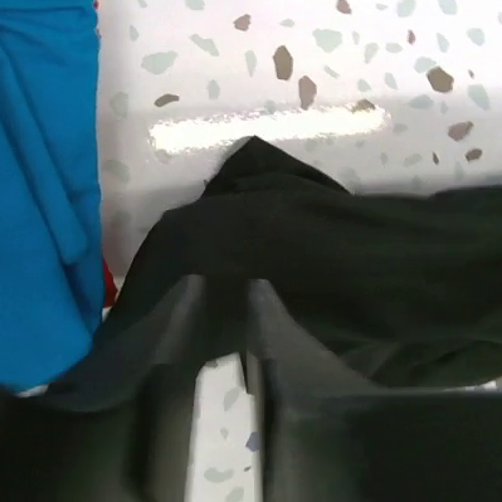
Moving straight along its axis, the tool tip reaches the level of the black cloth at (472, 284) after three inches.
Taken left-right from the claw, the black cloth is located six inches to the right.
